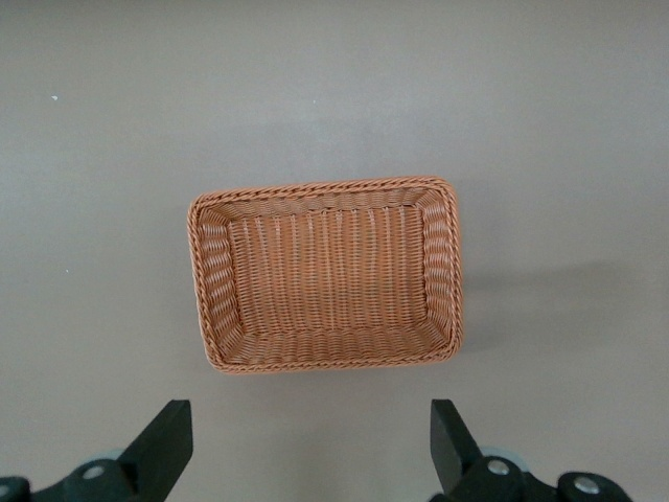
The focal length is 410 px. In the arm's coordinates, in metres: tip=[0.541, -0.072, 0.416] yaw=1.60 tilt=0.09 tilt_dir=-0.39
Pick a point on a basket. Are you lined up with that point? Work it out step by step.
Basket: pixel (317, 274)
Spot straight below the gripper: (341, 249)
Error right in the image ≈ -0.035 m
Error up in the image ≈ -0.035 m
Image right, in the arm's axes = (cos(yaw), sin(yaw)) = (cos(1.60), sin(1.60)) = (-0.029, 1.000)
Image up, in the arm's axes = (-sin(yaw), cos(yaw)) = (-1.000, -0.029)
Move = error right * image right + error up * image up = -0.035 * (-0.029, 1.000) + (-0.035) * (-1.000, -0.029) = (0.036, -0.034) m
Goal = tip + move = (0.541, -0.072) + (0.036, -0.034) = (0.577, -0.106) m
Length of the move = sqrt(0.036^2 + (-0.034)^2) = 0.050 m
Lined up (within 0.02 m)? 0.050 >= 0.02, so no
